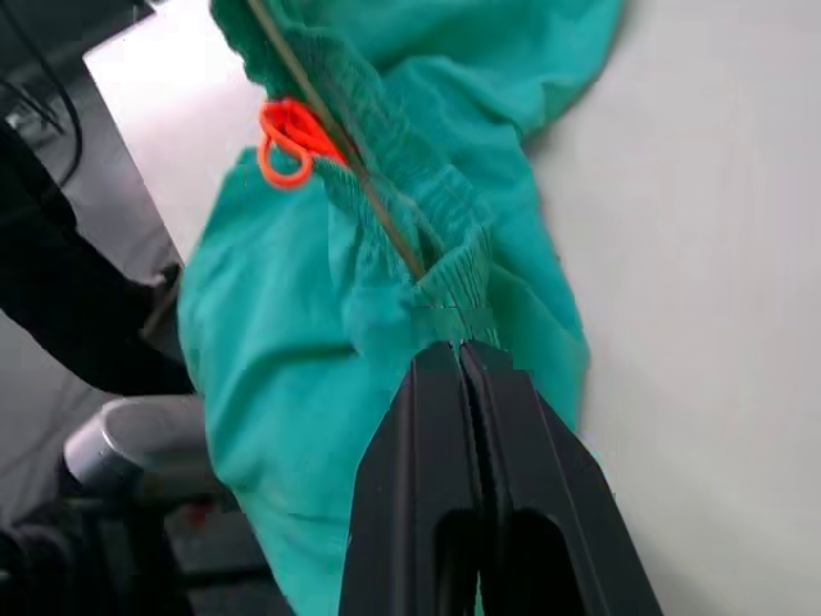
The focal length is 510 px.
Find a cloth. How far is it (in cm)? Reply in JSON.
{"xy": [305, 320], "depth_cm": 19.9}
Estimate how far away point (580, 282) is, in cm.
21.6
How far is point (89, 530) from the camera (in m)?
0.315
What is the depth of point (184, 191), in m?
0.363
